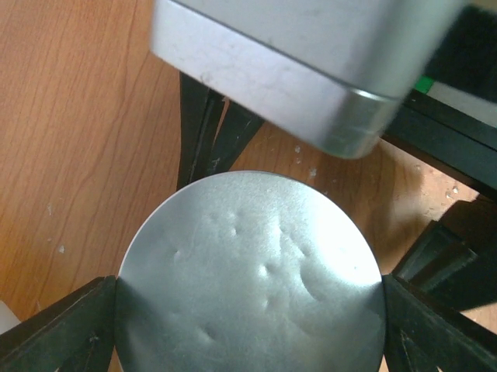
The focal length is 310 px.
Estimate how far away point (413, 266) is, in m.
0.127
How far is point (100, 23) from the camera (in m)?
0.197
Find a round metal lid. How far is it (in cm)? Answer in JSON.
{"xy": [247, 274], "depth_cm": 9.2}
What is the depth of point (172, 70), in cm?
18.5
